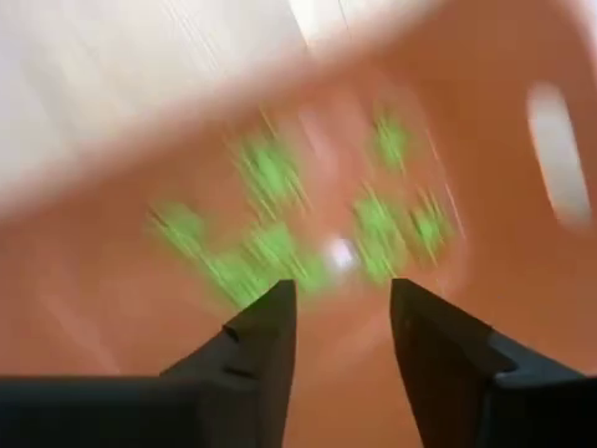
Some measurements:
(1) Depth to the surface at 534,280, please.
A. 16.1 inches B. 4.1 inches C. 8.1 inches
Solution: C
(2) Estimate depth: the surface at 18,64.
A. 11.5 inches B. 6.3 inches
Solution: B
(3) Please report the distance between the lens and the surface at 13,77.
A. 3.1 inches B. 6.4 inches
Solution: B
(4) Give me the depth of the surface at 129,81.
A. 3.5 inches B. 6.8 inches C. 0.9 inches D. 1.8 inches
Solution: B
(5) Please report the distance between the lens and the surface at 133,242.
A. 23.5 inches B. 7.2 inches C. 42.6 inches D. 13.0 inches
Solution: B
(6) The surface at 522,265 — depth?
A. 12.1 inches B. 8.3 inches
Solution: B
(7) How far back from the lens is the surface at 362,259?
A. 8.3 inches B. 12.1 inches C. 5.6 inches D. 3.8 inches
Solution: A
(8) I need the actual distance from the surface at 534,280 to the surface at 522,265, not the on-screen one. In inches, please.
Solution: 0.4 inches
